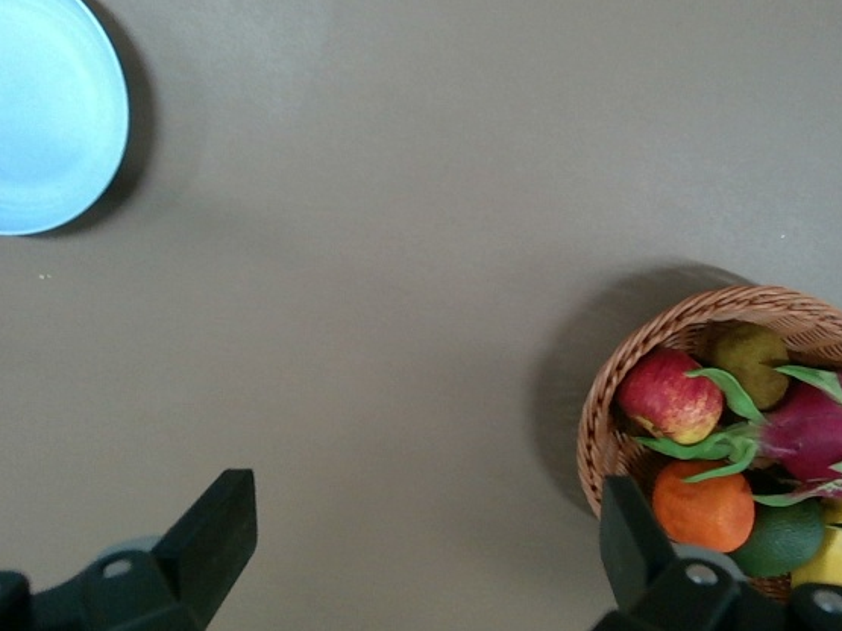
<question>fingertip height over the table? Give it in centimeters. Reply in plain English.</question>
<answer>The tips are 32.2 cm up.</answer>
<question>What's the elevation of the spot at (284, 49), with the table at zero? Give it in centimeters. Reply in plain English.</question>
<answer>Its height is 0.0 cm.</answer>
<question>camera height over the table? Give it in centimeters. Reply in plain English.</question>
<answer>The camera is at 46.9 cm.</answer>
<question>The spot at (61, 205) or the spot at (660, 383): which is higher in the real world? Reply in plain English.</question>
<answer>The spot at (660, 383) is higher.</answer>
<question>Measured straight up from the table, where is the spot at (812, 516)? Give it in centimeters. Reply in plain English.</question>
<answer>Its height is 6.6 cm.</answer>
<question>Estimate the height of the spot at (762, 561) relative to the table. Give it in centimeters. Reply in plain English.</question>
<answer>It's 7.1 cm up.</answer>
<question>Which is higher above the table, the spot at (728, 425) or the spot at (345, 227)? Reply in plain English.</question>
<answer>It's the spot at (728, 425).</answer>
